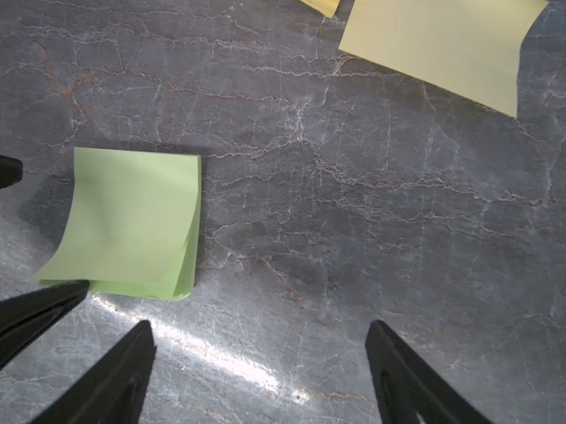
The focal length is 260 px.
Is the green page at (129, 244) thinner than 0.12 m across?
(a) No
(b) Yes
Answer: b
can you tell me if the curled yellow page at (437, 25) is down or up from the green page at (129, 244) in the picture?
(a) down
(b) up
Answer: b
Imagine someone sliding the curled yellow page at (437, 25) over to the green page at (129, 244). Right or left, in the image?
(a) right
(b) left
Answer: b
